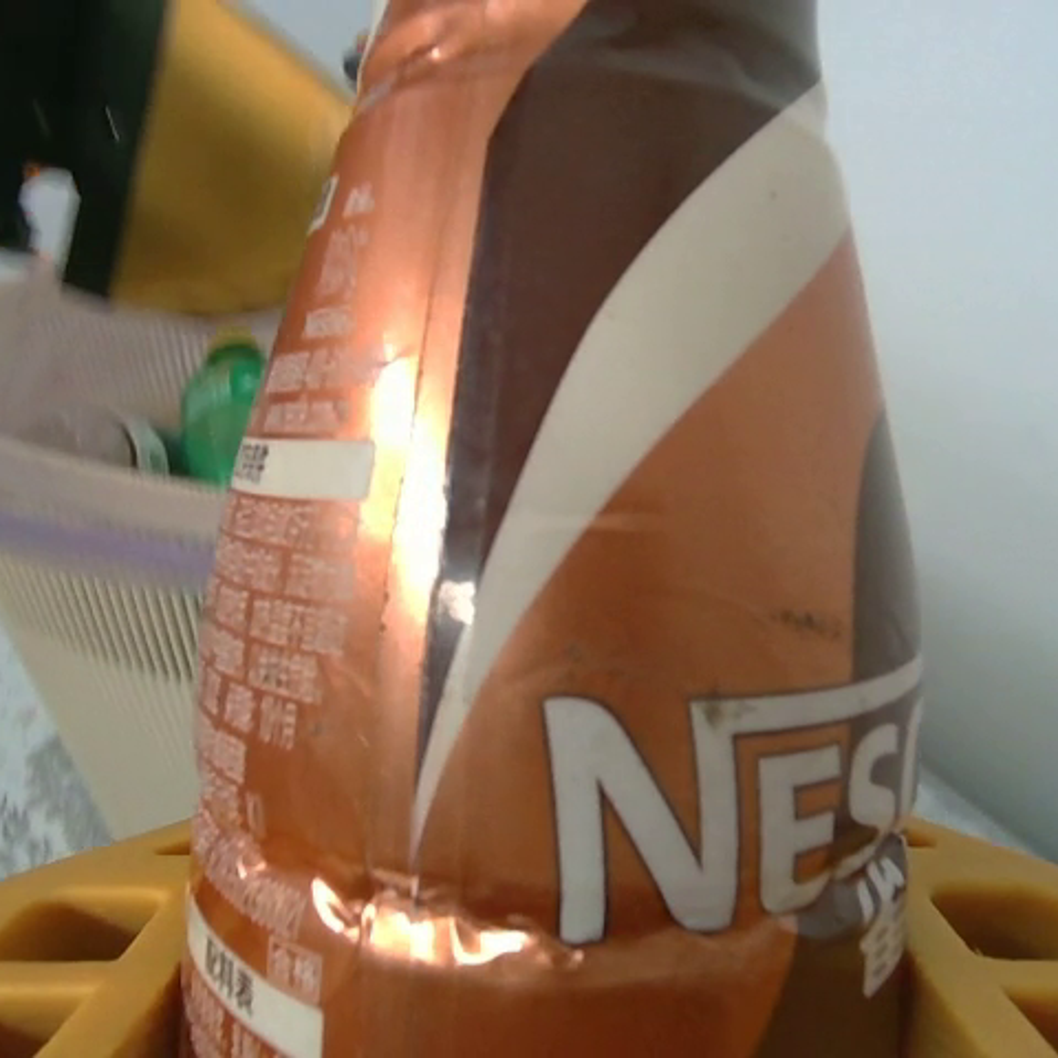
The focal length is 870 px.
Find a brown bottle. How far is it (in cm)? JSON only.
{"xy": [560, 715], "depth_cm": 4.6}
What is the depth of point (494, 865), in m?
0.045
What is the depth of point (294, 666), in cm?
5.0
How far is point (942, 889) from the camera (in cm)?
7.0
